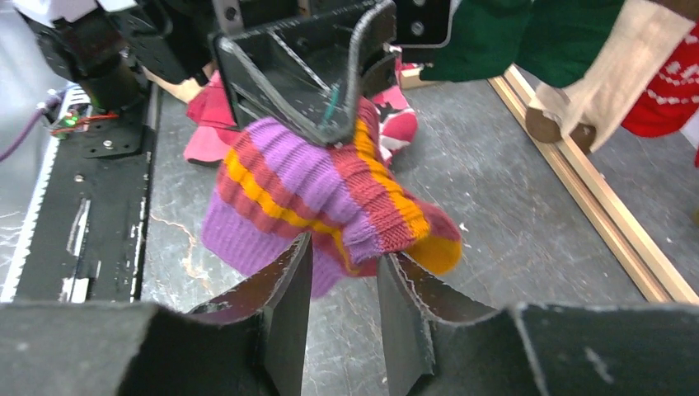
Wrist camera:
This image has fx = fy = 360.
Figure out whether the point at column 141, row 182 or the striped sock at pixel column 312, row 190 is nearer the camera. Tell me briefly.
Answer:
The striped sock at pixel column 312, row 190, I think.
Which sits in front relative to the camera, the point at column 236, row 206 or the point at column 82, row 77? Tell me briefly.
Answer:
The point at column 236, row 206 is closer to the camera.
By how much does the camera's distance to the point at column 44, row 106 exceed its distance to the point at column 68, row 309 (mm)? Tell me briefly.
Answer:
Around 443 mm deeper.
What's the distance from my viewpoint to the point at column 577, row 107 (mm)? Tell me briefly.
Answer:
That's 375 mm.
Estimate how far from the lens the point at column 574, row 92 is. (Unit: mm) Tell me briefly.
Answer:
I'd say 372 mm.
